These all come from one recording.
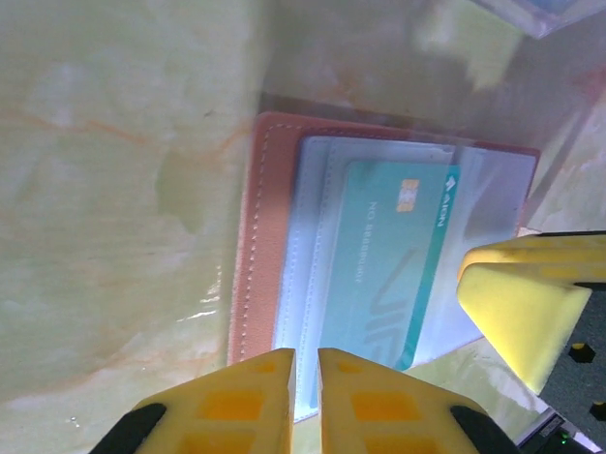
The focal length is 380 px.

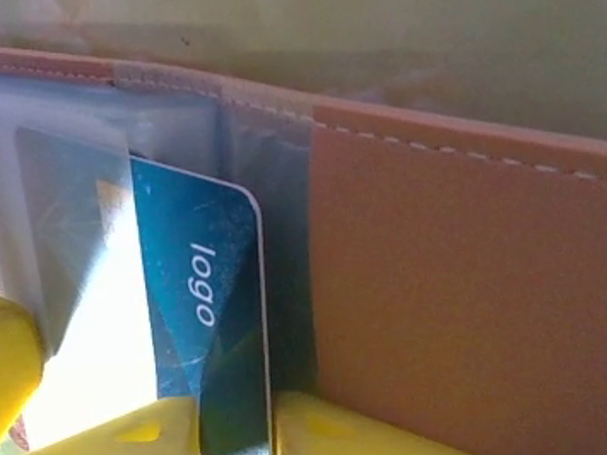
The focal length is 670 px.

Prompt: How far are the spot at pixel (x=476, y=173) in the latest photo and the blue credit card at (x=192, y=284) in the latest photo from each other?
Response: 4.0 centimetres

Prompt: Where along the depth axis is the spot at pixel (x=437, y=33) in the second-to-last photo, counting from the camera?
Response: 12.6 centimetres

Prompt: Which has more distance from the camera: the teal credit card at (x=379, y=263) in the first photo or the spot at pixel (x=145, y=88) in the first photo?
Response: the teal credit card at (x=379, y=263) in the first photo

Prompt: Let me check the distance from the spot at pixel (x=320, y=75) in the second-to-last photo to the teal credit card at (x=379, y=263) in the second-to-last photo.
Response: 6.2 centimetres

